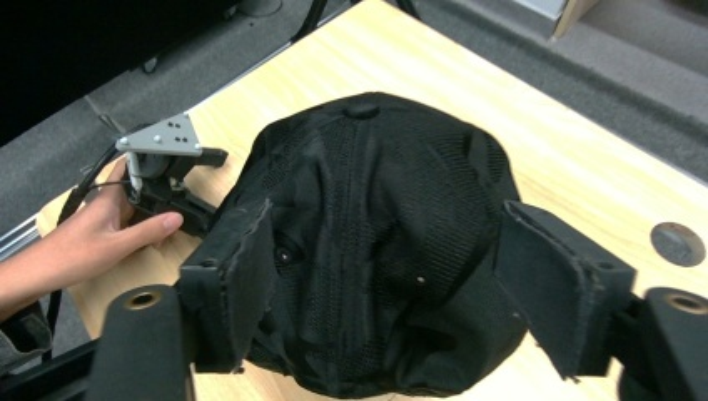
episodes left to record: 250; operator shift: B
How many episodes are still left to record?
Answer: 250 episodes
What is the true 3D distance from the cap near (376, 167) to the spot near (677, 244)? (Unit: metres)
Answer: 0.409 m
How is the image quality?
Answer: Well lit but slightly soft
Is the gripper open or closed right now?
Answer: The gripper is open, with its two jaws spread wide apart.
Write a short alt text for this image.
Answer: A black cap sits on a light wooden table between the jaws of a gripper, while a hand holds a small device at the left.
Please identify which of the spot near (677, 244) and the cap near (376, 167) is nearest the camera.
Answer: the cap
